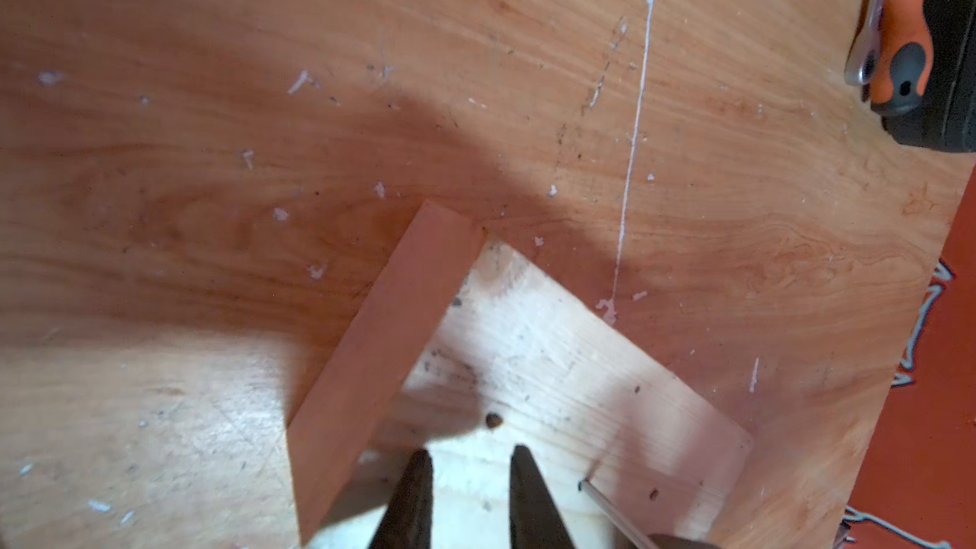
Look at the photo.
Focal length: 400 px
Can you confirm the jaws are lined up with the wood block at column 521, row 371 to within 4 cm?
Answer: Yes.
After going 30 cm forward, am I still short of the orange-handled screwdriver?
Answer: No.
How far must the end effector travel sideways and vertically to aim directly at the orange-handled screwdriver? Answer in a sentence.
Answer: Before approaching the orange-handled screwdriver, the arm must first move 26.3 cm right and 6.0 cm up.
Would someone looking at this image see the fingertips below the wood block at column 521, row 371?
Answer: Yes.
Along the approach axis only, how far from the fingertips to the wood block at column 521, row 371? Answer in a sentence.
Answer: Looking down the gripper's axis, the fingertips are behind the wood block at column 521, row 371 by 1.7 cm.
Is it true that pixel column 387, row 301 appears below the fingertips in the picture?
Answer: No.
